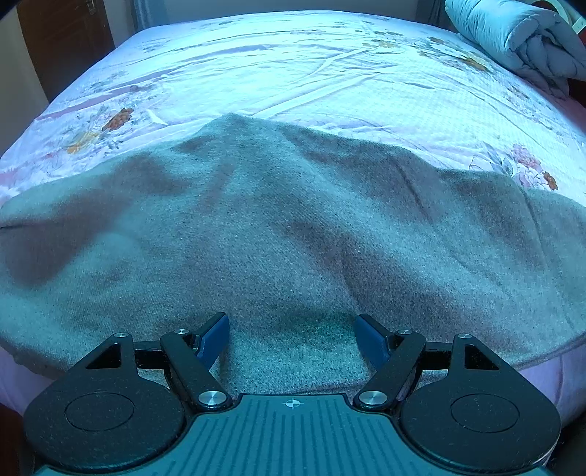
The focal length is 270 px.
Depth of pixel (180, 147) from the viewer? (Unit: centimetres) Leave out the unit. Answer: 22.1
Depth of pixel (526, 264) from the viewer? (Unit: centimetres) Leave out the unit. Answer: 16.8
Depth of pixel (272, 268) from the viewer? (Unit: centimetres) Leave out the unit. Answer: 16.8
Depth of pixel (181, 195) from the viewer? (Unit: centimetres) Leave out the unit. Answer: 19.4
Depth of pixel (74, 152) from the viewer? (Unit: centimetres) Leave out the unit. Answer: 30.4
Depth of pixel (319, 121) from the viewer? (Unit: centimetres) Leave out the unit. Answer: 27.3
